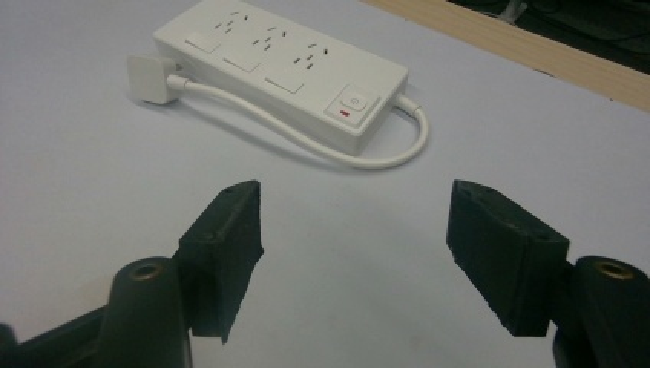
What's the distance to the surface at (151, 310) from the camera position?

about 57 mm

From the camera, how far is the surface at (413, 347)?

about 184 mm

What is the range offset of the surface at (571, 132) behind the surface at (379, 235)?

about 47 mm

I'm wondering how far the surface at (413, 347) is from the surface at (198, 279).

about 153 mm

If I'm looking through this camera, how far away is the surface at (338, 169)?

about 246 mm

